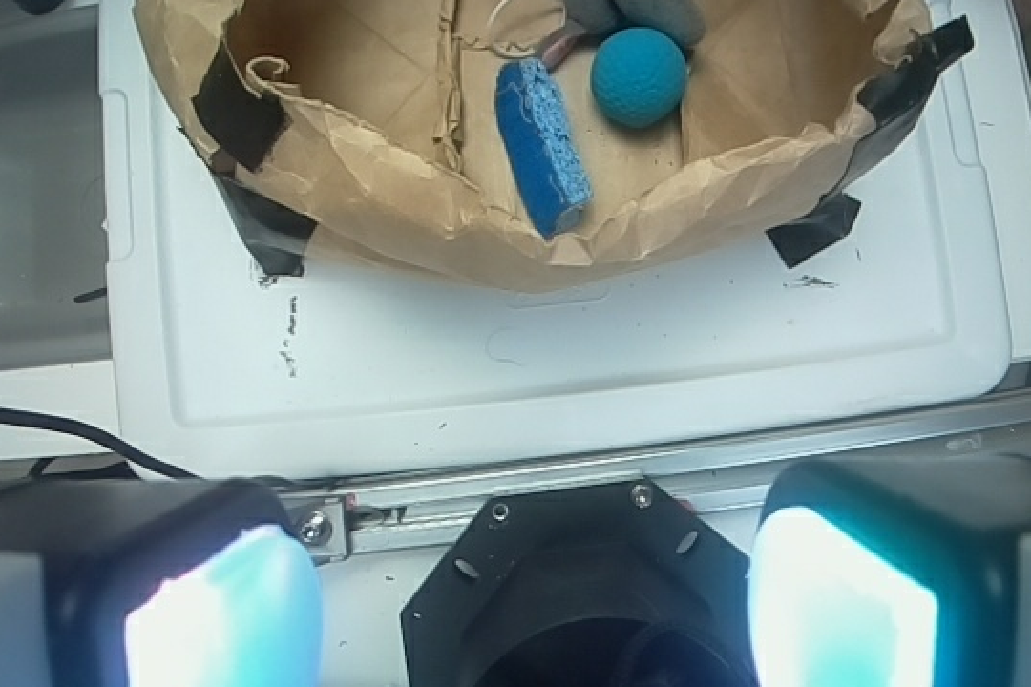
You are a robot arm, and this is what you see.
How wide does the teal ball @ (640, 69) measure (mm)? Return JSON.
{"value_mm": 38}

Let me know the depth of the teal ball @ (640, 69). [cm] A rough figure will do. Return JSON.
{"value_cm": 25}

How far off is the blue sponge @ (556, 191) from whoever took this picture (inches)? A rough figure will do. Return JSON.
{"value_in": 10}

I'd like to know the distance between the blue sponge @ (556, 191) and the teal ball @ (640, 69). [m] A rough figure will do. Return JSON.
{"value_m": 0.06}

